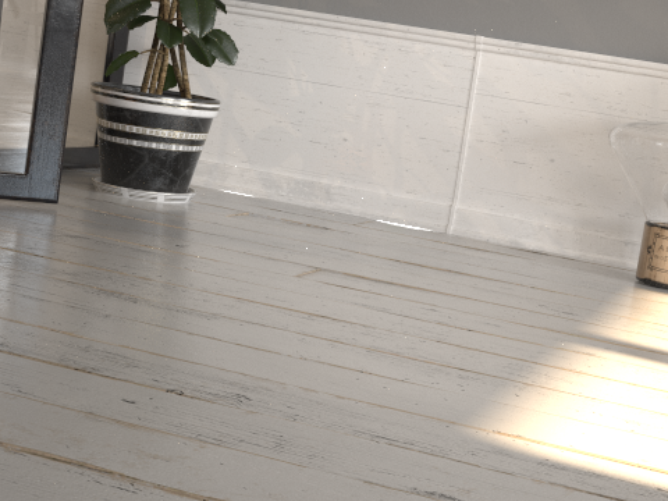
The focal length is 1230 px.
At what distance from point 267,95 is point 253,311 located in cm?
177

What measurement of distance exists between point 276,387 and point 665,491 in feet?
1.82

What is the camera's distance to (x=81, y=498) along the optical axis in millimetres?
1259

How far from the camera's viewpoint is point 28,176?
3.04 metres

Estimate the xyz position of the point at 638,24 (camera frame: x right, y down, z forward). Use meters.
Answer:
(0.87, -0.65, 3.46)

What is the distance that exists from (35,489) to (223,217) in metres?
2.08

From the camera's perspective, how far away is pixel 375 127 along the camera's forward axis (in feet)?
12.4

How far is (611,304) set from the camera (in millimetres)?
2830

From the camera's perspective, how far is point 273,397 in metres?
1.70

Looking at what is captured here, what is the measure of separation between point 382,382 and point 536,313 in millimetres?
803

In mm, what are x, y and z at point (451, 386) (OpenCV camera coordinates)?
(181, 208, 1890)

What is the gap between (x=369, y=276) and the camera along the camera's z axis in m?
2.75

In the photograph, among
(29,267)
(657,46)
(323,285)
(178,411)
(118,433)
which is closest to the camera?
(118,433)

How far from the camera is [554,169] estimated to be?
11.8 feet

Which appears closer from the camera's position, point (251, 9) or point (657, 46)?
point (657, 46)

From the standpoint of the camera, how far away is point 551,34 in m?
3.55

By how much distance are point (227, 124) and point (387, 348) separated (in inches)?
78.9

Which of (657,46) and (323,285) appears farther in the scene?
(657,46)

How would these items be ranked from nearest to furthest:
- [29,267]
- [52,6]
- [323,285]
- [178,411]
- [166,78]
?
[178,411], [29,267], [323,285], [52,6], [166,78]

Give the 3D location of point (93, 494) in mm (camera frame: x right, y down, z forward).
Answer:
(-237, 242, 1274)

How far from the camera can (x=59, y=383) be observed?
164cm

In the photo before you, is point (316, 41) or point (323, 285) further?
point (316, 41)

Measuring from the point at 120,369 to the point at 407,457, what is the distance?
0.45 meters
